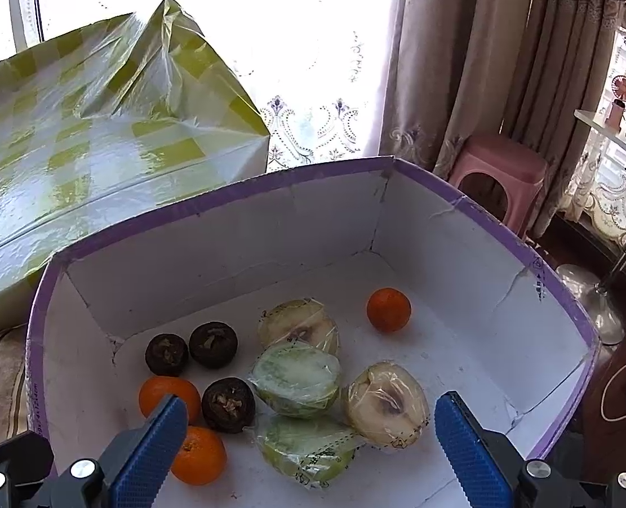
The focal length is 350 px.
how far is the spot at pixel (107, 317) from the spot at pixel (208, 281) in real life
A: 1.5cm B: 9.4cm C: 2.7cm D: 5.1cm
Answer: B
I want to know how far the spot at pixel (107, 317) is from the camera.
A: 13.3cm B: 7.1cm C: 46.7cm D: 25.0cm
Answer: D
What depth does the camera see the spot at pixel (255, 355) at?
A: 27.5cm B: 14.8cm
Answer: A
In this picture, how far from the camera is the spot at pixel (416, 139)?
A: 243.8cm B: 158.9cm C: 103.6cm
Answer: C
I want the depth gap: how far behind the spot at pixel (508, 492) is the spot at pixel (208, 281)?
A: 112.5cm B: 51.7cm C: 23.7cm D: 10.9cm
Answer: C
